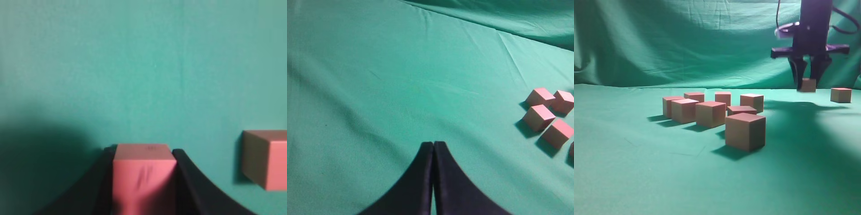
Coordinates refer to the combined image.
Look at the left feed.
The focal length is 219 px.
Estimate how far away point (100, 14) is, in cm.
13.9
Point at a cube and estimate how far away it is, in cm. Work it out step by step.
Location: (265, 159)
Edges: (264, 130), (264, 188)
Apparent size = 188 - 130 = 58 px
True size ~ 3.7 cm
Depth = focal length * true size / apparent size = 219 * 3.7 / 58 = 14.0 cm
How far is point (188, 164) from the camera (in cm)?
9.8
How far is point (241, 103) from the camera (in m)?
0.15
